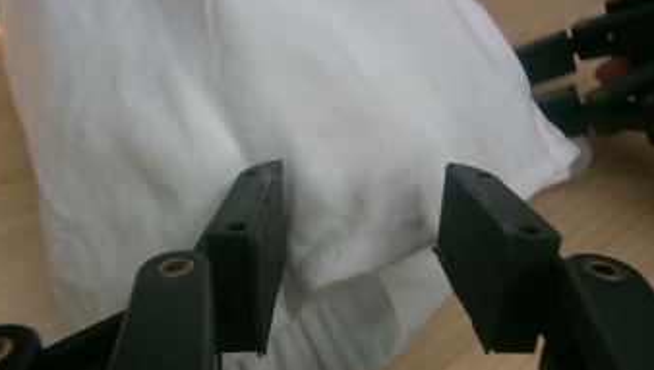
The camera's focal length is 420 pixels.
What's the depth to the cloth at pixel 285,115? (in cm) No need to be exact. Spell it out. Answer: eleven centimetres
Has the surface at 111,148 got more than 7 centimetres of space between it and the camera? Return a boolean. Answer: true
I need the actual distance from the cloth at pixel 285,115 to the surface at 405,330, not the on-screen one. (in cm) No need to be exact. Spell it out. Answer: nine centimetres
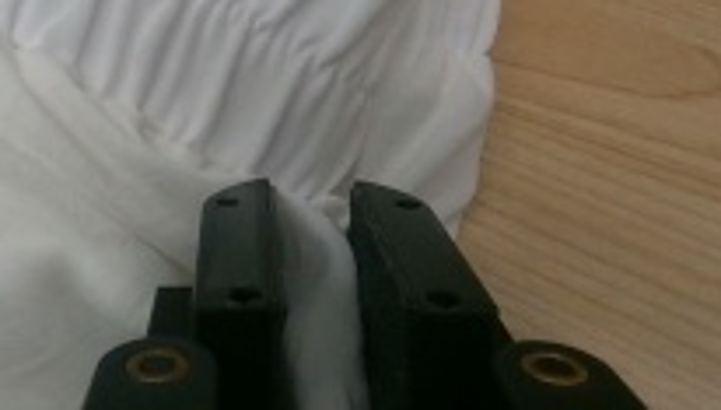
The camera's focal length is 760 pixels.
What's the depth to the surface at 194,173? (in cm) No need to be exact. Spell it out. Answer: eleven centimetres
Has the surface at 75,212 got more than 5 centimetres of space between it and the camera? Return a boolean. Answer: true
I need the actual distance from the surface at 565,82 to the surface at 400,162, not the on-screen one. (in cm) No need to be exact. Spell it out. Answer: four centimetres
